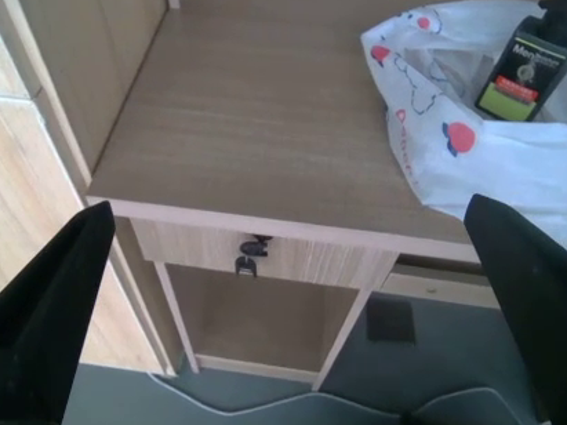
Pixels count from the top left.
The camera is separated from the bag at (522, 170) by 37.7 cm.
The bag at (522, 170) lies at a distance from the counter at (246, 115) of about 26.7 cm.
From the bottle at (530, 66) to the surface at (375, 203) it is 20.1 cm.
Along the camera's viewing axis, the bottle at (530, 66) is 46.9 cm out.
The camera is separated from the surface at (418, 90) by 41.4 cm.
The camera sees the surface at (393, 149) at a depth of 46.5 cm.
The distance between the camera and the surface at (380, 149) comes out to 48.5 cm.
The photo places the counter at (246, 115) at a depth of 50.0 cm.
